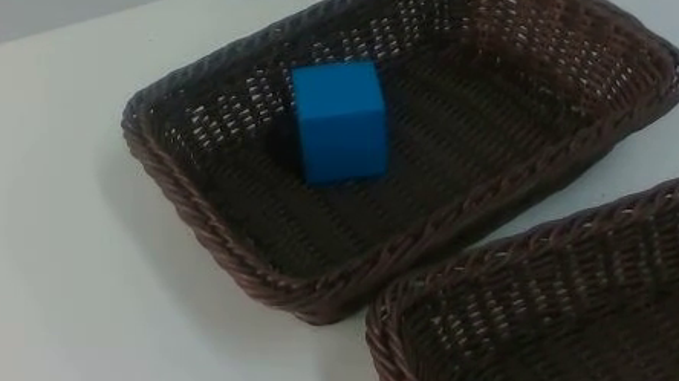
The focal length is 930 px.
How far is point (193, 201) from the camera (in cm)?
48.9
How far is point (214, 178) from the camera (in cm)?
57.3
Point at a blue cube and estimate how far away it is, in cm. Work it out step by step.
Pixel: (338, 97)
Endpoints: (334, 64), (349, 180)
Size in pixels = √((349 − 334)² + (180 − 64)²) = 117 px
Actual size ≈ 6.8 cm
Distance from the camera = focal length × actual size ÷ size in pixels = 930 × 6.8 ÷ 117 = 54.1 cm
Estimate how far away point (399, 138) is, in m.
0.581
